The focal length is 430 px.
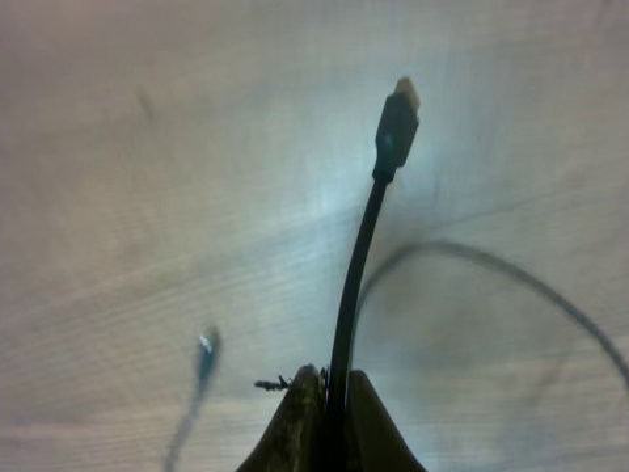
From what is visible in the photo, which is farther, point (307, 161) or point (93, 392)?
point (93, 392)

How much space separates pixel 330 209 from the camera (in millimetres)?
294

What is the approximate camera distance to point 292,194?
0.975 ft

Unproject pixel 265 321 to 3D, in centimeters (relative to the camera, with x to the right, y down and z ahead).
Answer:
(-3.4, 6.1, 30.6)

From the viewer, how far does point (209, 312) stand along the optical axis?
0.312 metres

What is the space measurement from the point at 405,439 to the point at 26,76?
0.379 meters

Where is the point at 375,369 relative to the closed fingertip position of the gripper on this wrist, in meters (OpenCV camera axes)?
(0.037, 0.059, 0.201)

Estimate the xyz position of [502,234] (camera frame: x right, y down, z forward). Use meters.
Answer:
(0.127, -0.001, 0.277)

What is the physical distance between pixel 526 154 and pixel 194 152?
8.95 inches

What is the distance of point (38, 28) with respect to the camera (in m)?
0.318

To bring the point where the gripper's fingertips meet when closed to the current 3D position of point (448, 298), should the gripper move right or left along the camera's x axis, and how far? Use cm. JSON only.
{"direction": "right", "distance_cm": 8.6}

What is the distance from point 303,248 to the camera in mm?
298

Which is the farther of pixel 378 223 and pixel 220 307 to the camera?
pixel 220 307

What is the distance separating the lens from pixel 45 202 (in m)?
0.325

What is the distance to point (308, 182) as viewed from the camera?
29.5cm

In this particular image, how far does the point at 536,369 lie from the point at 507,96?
0.605 ft

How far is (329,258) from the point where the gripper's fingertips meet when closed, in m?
0.202

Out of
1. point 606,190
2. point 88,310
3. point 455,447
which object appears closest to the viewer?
point 606,190

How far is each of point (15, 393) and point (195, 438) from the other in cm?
14.6

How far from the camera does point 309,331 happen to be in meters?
0.301

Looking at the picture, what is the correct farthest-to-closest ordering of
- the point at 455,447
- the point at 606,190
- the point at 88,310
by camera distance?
the point at 88,310, the point at 455,447, the point at 606,190

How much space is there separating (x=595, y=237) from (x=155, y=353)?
318 mm

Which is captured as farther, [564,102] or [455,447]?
[455,447]

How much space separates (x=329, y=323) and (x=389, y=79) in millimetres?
172

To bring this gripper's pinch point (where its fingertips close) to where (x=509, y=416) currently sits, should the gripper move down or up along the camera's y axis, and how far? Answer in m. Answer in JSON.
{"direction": "down", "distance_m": 0.090}

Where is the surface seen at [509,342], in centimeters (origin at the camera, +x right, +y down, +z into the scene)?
(13.3, 7.3, 28.0)

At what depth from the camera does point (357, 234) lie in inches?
11.50
